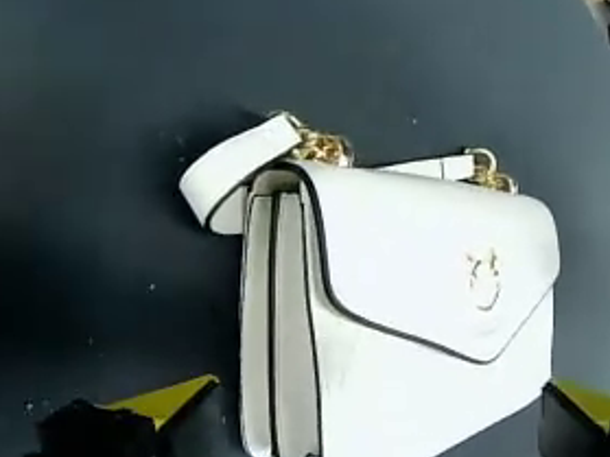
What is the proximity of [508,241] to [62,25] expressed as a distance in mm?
236

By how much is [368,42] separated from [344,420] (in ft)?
0.646

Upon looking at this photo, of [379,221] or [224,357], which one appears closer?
[379,221]

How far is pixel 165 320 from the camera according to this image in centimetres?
18.2

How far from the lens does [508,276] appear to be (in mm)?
224

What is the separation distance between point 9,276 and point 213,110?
0.109 metres

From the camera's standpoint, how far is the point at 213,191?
16.2 centimetres

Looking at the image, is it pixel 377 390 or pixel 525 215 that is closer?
pixel 377 390

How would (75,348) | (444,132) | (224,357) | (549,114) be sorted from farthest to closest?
(549,114)
(444,132)
(224,357)
(75,348)

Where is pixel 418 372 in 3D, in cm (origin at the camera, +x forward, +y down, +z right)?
(18.1, 6.0, 4.6)

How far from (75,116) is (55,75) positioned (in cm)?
1.9

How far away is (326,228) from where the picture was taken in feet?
0.519

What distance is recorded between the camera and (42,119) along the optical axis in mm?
152

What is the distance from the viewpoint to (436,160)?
274mm

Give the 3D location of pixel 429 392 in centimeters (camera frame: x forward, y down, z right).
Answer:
(18.5, 7.1, 5.2)

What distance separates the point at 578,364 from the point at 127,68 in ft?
1.602

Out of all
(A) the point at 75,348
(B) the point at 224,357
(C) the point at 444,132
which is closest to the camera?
(A) the point at 75,348

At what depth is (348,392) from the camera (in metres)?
0.159

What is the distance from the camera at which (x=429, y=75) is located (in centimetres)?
27.6

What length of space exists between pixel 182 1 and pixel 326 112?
0.092 metres

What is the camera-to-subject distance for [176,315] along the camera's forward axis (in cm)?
18.4

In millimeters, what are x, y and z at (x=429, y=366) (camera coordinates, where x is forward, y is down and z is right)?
(186, 59, 52)
